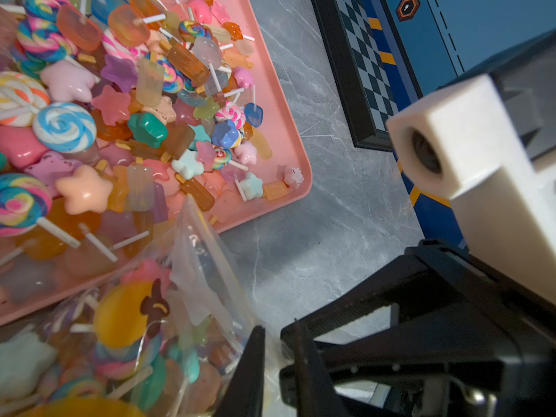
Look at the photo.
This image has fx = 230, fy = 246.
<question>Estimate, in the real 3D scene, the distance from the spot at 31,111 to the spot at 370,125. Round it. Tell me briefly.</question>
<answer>Somewhere around 0.38 m.</answer>
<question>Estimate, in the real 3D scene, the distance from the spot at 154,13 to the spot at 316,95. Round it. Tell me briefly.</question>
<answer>Somewhere around 0.24 m.</answer>
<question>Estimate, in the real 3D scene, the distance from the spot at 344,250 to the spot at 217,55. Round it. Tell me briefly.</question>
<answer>Somewhere around 0.24 m.</answer>
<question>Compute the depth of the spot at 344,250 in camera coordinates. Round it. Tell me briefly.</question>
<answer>The camera is 0.30 m from the spot at 344,250.</answer>
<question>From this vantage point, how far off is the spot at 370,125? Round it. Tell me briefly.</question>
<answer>It's 0.37 m away.</answer>
